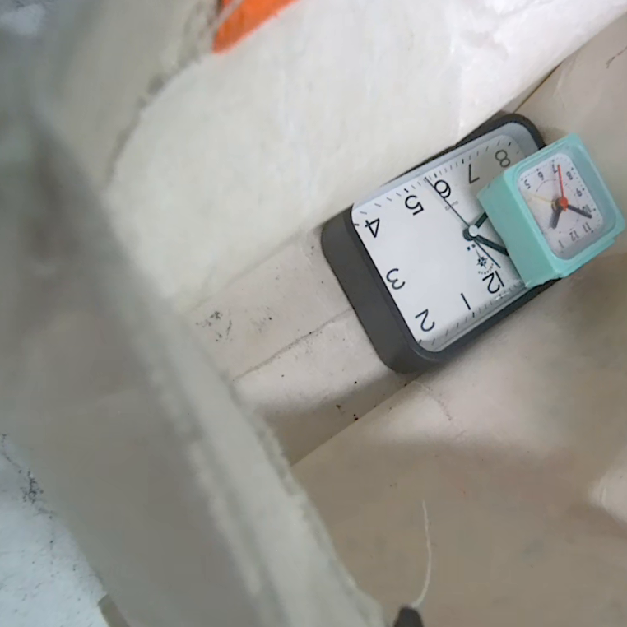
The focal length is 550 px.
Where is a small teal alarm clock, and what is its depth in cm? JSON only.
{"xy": [548, 201], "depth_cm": 29.7}
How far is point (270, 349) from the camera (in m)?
0.297
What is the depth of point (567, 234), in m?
0.297
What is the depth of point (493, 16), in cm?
15.2
